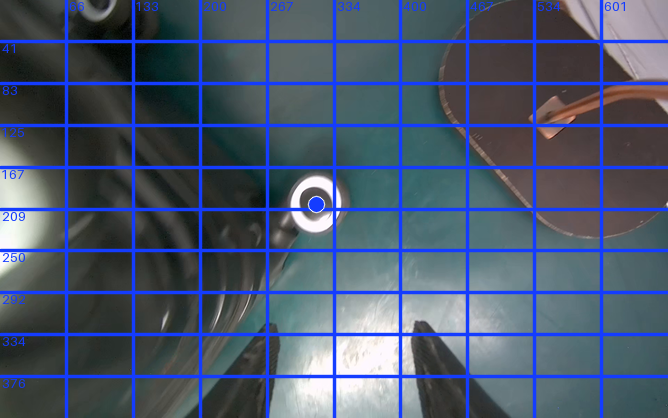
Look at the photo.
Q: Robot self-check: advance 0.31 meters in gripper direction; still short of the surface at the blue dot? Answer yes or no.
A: no
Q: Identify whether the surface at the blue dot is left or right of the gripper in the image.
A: left
